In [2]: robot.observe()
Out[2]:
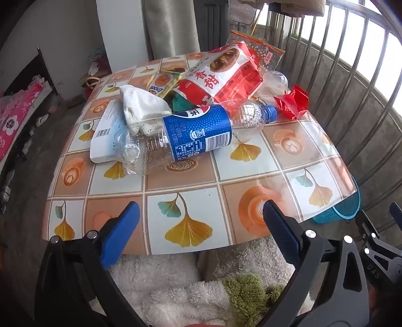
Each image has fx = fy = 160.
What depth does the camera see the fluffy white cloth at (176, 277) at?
approximately 193 millimeters
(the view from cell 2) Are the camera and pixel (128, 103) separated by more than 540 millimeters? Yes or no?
no
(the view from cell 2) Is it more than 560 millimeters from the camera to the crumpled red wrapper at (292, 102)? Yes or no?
no
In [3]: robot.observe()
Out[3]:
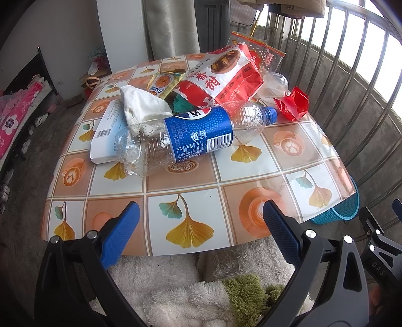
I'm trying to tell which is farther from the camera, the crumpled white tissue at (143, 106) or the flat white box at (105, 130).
the crumpled white tissue
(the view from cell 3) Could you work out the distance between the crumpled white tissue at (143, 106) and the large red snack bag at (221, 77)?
approximately 147 millimeters
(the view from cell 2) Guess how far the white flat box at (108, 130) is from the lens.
approximately 219 millimeters
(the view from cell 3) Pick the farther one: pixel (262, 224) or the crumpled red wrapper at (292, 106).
the crumpled red wrapper at (292, 106)
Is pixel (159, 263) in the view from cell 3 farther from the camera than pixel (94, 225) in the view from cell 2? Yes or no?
yes
